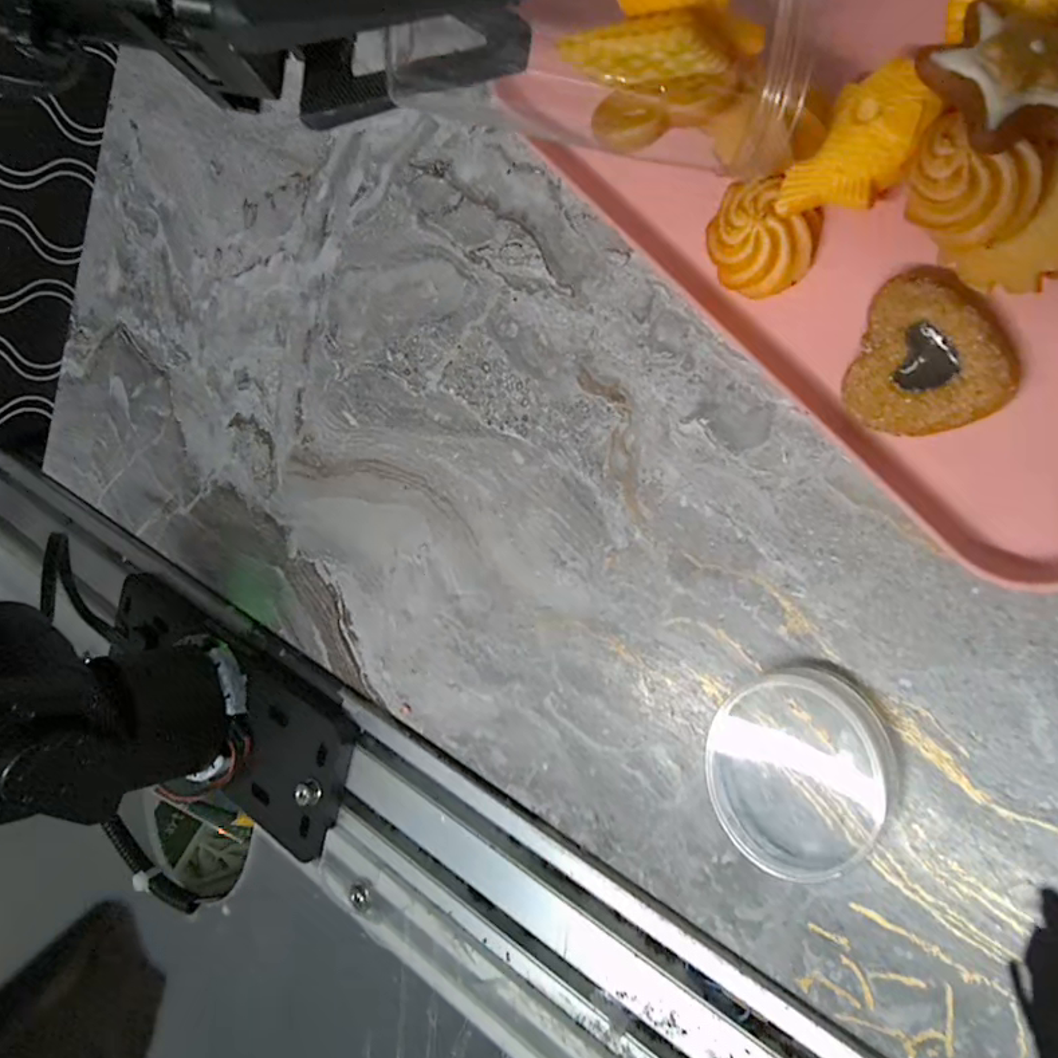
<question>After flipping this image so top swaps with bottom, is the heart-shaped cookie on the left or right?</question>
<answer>right</answer>
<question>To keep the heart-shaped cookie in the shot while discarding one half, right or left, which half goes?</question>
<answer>left</answer>
